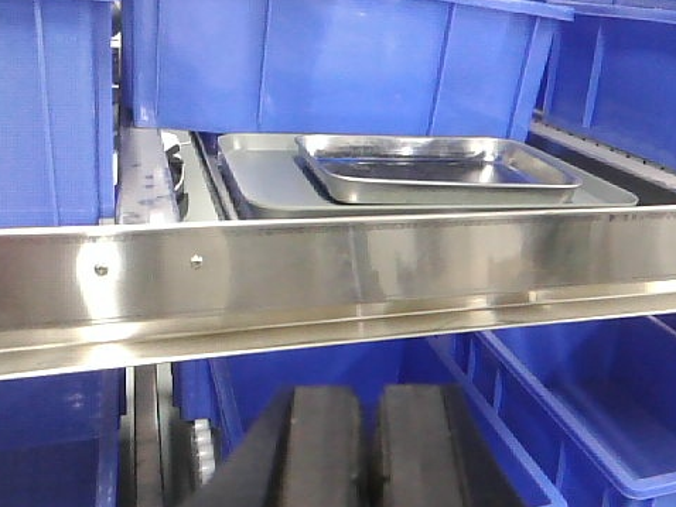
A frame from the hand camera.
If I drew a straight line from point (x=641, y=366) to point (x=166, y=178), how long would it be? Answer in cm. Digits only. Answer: 99.3
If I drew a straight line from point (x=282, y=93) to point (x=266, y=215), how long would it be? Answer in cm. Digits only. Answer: 25.1
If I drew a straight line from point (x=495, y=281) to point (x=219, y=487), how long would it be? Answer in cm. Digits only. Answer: 48.8
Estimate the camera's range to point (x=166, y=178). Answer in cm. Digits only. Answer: 53.9
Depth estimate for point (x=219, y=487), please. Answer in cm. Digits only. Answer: 9.0
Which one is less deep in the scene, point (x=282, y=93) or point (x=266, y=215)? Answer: point (x=266, y=215)
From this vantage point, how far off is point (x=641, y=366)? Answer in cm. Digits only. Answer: 123.2
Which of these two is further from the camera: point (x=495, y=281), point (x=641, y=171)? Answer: point (x=641, y=171)
